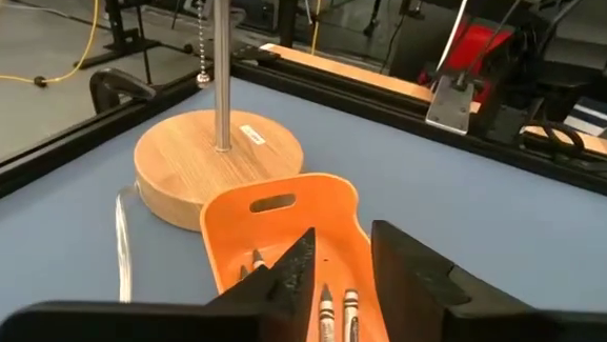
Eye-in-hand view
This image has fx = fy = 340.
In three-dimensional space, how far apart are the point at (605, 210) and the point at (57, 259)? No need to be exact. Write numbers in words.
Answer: Forty-eight centimetres.
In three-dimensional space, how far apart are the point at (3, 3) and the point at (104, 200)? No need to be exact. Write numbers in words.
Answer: Four hundred seven centimetres.
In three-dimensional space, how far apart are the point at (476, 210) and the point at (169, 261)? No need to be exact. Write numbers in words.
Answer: Twenty-seven centimetres.
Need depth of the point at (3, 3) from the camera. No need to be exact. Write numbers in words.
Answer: Three hundred six centimetres.
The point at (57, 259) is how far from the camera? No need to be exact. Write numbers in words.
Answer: Twenty-two centimetres.
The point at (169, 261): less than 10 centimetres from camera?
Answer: No.
